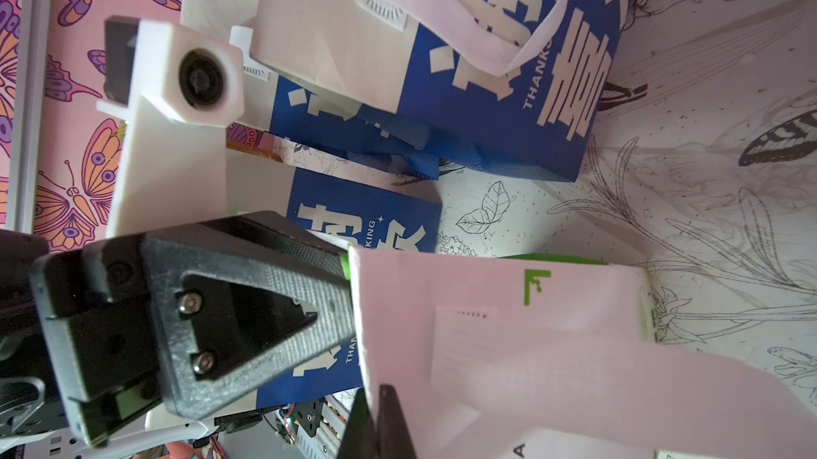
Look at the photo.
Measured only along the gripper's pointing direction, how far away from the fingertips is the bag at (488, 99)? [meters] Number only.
0.140
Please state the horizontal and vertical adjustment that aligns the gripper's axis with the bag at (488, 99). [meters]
right 0.069 and up 0.072
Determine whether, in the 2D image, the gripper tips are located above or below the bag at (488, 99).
below
